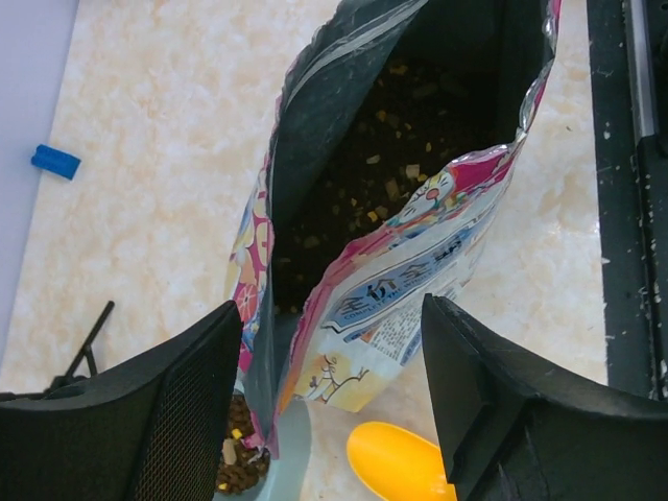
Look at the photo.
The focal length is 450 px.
Looking from the camera, how much further away is the spot at (x=208, y=288) than the spot at (x=403, y=420)? Answer: 94 millimeters
Let me know whether the spot at (x=648, y=315) is farther from the camera than 510 millimeters. (Y/N) Answer: N
checking depth order, the spot at (x=216, y=84) or the spot at (x=661, y=132) nearer the camera? Answer: the spot at (x=661, y=132)
